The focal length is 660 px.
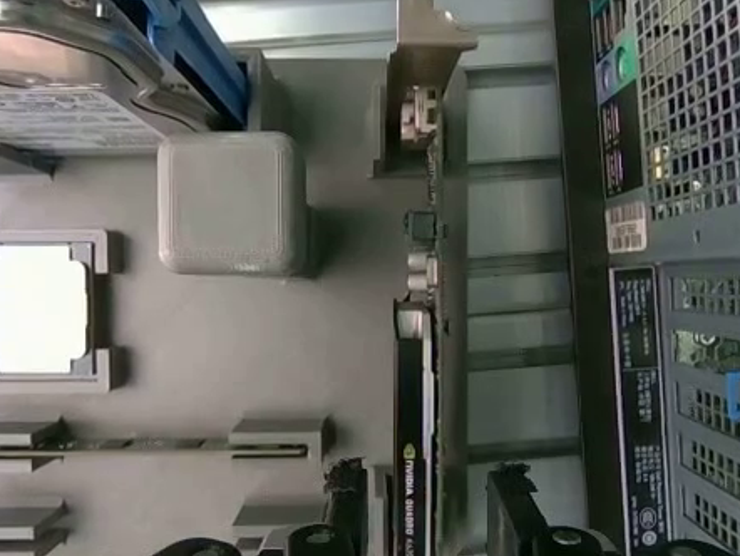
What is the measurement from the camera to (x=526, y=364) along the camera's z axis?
0.278 meters

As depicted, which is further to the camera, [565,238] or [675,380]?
[565,238]

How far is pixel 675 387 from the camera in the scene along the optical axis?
250 mm

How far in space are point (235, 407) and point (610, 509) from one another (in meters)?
0.159

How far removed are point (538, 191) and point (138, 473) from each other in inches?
8.04

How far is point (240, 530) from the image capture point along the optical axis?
25.6 cm

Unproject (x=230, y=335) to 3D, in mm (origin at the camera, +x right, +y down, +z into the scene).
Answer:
(-58, 24, 274)

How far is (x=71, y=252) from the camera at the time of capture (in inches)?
10.32

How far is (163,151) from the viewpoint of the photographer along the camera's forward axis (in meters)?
0.136

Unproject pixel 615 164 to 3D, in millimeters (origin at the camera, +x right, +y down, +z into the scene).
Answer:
(93, -43, 249)

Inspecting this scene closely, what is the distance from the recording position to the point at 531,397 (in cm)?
27.8

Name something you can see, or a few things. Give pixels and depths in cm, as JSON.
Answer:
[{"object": "CPU", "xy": [32, 310], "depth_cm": 26.0}, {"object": "RAM stick", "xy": [126, 449], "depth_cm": 25.3}, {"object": "hard drive", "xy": [9, 72], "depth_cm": 16.2}, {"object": "gpu", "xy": [419, 387], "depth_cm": 19.8}, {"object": "grey parts tray", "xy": [195, 372], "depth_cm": 27.3}]

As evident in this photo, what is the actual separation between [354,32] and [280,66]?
0.113 ft

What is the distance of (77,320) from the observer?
0.852 ft

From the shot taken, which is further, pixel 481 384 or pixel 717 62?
pixel 481 384

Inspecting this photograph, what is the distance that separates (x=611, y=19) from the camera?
240 millimetres

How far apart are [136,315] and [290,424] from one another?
78 mm

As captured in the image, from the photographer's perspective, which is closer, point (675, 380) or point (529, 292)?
point (675, 380)
